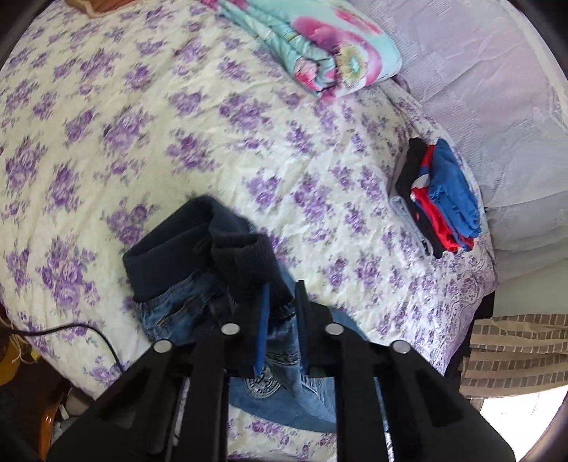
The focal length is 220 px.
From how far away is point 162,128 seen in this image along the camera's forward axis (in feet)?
0.665

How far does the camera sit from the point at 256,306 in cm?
8.9

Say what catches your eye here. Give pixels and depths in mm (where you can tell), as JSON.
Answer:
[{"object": "bed", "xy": [142, 124], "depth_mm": 190}, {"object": "dark ribbed waistband", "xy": [199, 242]}, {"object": "pillows", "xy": [497, 89]}, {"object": "jeans", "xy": [213, 284]}, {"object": "rolled flowered blanket", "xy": [320, 46]}]

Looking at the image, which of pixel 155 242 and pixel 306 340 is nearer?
pixel 306 340

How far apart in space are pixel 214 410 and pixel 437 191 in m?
0.450

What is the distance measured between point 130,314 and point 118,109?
22.8cm

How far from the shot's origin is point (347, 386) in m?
0.048

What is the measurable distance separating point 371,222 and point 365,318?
0.174 meters

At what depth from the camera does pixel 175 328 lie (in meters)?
0.148

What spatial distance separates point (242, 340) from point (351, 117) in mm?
465

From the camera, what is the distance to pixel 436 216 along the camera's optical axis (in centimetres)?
38.5

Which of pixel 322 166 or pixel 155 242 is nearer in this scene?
pixel 155 242

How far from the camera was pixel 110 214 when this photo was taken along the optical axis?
165 mm

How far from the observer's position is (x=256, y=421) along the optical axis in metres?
0.210

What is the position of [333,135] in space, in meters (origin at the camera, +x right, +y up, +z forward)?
(0.093, 0.174, 0.353)

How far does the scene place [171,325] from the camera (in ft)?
0.482

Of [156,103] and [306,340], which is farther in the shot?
[156,103]

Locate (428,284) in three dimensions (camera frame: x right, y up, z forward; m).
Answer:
(0.401, -0.137, 0.485)
